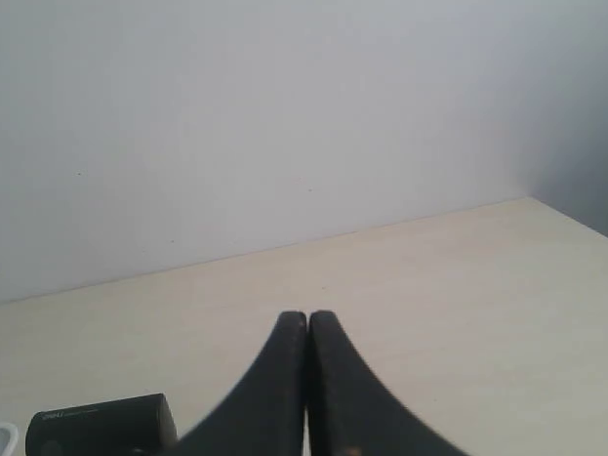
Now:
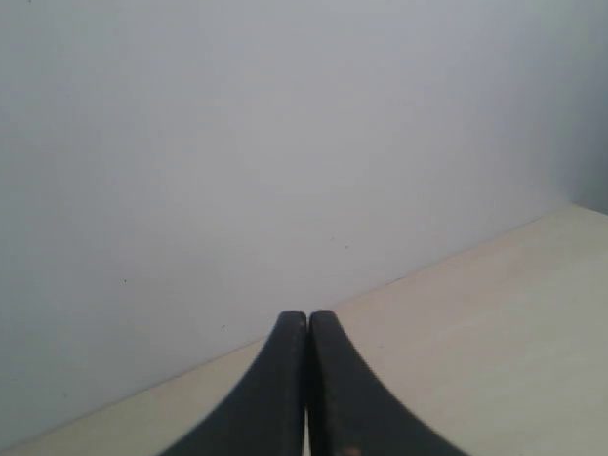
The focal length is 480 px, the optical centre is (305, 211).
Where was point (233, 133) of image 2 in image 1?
[222, 44]
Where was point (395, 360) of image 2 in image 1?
[334, 302]
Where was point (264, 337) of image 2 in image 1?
[209, 260]
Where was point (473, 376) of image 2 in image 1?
[404, 327]
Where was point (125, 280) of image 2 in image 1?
[77, 173]
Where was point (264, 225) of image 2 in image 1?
[233, 148]
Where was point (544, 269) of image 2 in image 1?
[489, 248]
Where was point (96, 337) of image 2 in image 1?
[35, 224]
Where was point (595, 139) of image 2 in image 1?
[565, 138]
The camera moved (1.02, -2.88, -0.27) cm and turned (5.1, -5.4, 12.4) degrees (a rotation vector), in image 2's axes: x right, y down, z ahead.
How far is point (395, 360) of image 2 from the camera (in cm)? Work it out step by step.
In image 1: (334, 302)
Lens distortion: small
Corrected for the turn = (334, 302) rotated by (-5.1, 5.4, -12.4) degrees = (405, 335)
Parallax in y = 335 - 360 = -25 px
Pixels from centre = 335 - 211 = 124 px
Depth = (focal length · move down - pixels from centre · move ahead) / parallax = (480 · (-2.88) - 124 · (-0.27)) / (-25) = (-1382.4 - (-33.48)) / (-25) = -1348.92 / (-25) = 54.0 cm
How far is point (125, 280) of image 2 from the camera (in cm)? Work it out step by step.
In image 1: (77, 173)
Lens distortion: small
Corrected for the turn = (77, 173) rotated by (-5.1, 5.4, -12.4) degrees = (131, 259)
Parallax in y = 259 - 280 = -21 px
Pixels from centre = 259 - 211 = 48 px
Depth = (focal length · move down - pixels from centre · move ahead) / parallax = (480 · (-2.88) - 48 · (-0.27)) / (-21) = (-1382.4 - (-12.96)) / (-21) = -1369.44 / (-21) = 65.2 cm
